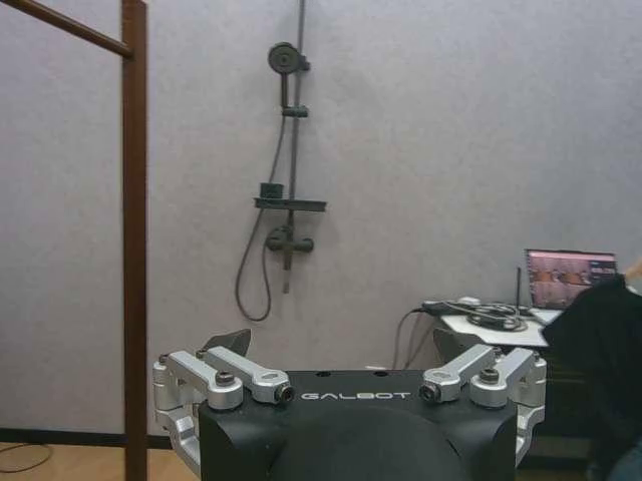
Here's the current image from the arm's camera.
depth at the post located at (133,242): 0.85 m
pixel (531,163) distance from pixel (508,84): 0.34 m
distance pixel (126,405) to the post located at (133,242): 0.37 m
pixel (126,405) z-depth: 0.87 m
